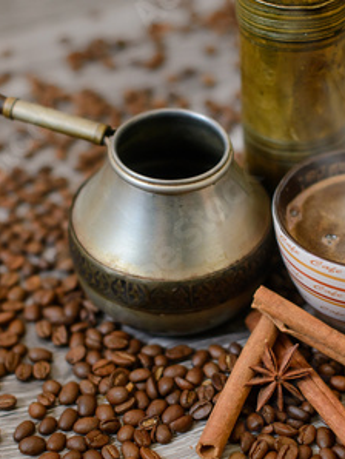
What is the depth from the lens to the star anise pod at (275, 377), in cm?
62.5
